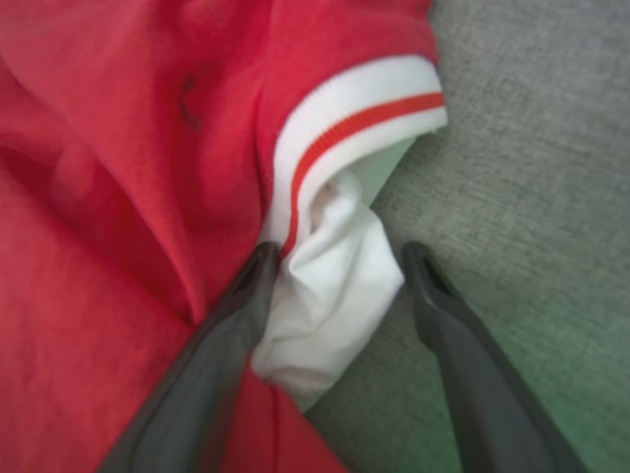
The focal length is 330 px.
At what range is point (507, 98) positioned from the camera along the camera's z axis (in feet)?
0.312

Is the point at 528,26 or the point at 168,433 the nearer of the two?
the point at 168,433

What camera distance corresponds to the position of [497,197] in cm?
9.7

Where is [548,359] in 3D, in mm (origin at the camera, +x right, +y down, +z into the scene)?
(72, 38, 93)

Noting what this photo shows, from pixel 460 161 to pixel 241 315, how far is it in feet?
0.267

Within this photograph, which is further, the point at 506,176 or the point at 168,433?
the point at 506,176

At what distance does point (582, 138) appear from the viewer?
0.287ft

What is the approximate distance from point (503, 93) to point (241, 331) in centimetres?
10.4

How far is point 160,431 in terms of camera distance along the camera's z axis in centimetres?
5.6

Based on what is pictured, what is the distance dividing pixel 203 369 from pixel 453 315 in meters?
0.056

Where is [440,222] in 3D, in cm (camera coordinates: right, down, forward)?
(4.2, -0.5, 10.4)

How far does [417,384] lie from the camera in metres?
0.103

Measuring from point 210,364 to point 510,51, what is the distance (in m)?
0.121

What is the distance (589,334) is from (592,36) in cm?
8.8

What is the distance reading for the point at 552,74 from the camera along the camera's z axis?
90mm

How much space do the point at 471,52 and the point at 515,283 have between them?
7.6 centimetres

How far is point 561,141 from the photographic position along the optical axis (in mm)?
90

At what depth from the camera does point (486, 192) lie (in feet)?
0.323

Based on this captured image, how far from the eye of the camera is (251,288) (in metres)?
0.086

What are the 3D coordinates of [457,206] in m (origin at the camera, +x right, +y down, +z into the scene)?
(0.047, -0.010, 0.102)
